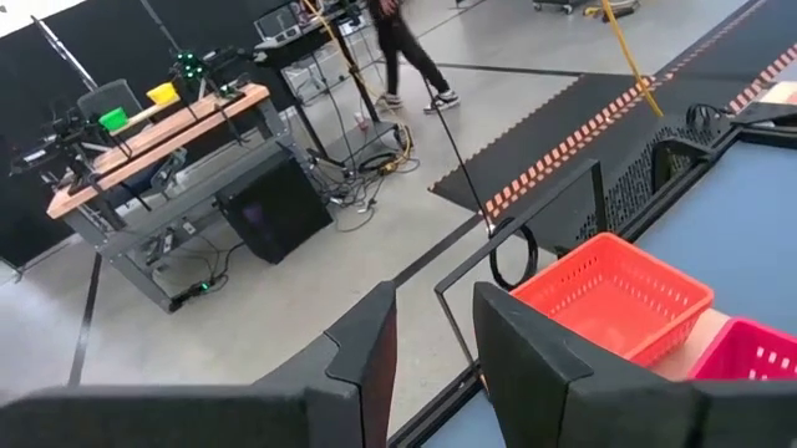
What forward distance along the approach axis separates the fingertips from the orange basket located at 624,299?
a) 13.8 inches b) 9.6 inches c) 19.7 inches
b) 9.6 inches
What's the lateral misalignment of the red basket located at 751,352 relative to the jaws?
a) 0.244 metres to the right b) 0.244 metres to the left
a) 0.244 metres to the right
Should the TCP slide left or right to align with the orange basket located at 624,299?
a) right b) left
a) right
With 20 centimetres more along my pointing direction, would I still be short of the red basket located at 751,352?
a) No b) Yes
a) No
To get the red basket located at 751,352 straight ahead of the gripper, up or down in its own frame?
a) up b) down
b) down
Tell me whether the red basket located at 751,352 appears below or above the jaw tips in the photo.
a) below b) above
a) below
